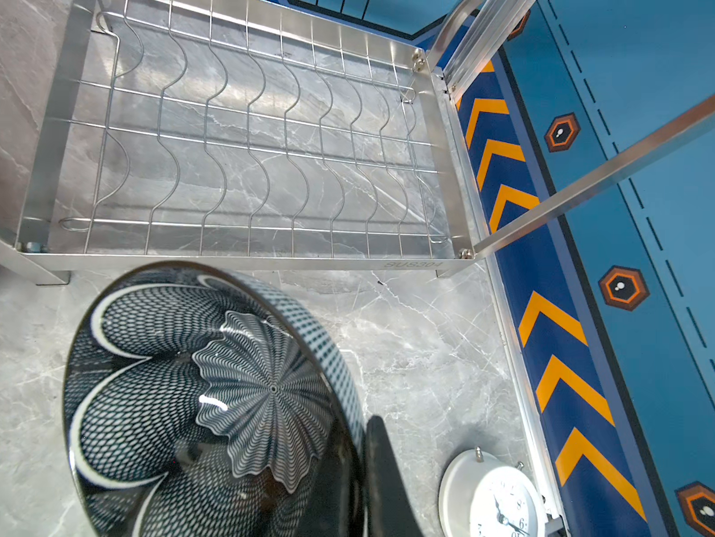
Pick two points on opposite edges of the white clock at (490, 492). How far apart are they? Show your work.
Real span ~ 8.8 cm
Edge pixels: (439, 492), (536, 492)
Span in the image = 536 - 439 = 97 px
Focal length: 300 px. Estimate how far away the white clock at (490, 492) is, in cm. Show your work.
Distance from the camera = focal length * real span / span in the image = 300 * 8.8 / 97 = 27.2 cm
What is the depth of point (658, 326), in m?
0.304
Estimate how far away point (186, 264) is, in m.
0.095
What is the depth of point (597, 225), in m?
0.357
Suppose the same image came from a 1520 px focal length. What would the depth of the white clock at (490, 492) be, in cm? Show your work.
Distance from the camera = focal length * real span / span in the image = 1520 * 8.8 / 97 = 137.9 cm
